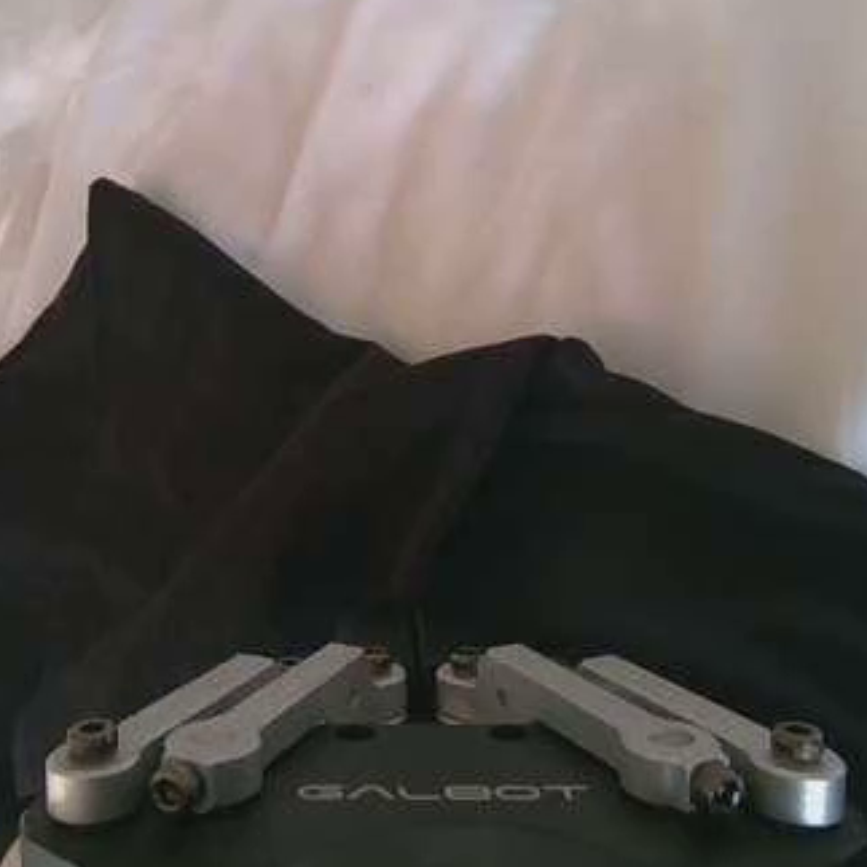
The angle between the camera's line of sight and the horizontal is 45 degrees.
